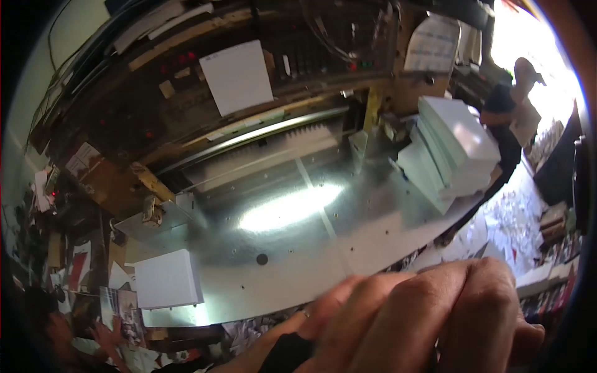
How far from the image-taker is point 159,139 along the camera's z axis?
15.34 inches

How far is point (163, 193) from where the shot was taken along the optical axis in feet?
2.00

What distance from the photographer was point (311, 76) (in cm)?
40.3

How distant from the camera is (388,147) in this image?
67.0cm

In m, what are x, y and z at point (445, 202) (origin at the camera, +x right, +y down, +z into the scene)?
(0.571, 0.058, 0.553)

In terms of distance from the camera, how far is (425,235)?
1.818 feet

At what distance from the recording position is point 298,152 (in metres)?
1.05

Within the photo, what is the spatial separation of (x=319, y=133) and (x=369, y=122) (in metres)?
0.40

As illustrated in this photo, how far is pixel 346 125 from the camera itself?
83.4 centimetres

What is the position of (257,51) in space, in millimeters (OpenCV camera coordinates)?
(-72, -271, 311)

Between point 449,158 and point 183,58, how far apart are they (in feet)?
2.45

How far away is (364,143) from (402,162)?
17.7 centimetres

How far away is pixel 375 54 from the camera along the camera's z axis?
1.222 feet

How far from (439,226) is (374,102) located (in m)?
0.53

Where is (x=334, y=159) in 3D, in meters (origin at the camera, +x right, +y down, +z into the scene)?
(0.176, -0.114, 0.798)

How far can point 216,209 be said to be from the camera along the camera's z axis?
748 mm
